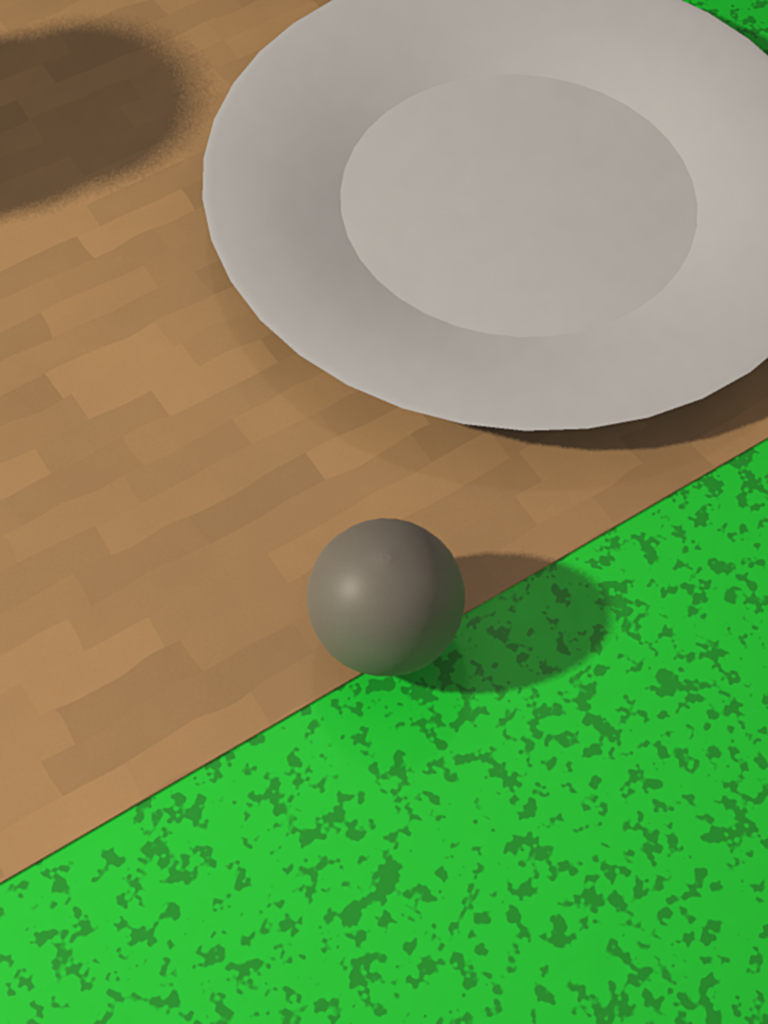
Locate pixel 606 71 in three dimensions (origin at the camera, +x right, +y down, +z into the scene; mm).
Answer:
(80, -159, 523)

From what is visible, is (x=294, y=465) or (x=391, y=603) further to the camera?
(x=294, y=465)

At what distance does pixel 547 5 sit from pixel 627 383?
0.174m

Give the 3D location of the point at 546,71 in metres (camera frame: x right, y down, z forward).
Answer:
(0.059, -0.160, 0.526)

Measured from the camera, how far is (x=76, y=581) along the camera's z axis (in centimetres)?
41.8

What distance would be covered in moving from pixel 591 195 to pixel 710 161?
0.044m

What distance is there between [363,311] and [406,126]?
0.091 metres

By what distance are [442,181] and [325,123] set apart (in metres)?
0.047

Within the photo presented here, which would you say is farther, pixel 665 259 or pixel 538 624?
pixel 665 259

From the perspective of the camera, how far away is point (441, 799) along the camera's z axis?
385 millimetres

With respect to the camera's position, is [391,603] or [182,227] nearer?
[391,603]

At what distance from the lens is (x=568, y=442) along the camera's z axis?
0.445 m

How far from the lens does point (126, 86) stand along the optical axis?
52.7 cm

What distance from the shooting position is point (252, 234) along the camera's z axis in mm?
470

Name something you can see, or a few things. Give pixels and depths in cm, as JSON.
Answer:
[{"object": "ball", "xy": [385, 597], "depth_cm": 37.0}]

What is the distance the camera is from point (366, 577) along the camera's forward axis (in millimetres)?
372

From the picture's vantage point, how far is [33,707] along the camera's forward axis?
397 mm

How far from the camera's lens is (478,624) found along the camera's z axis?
0.413m
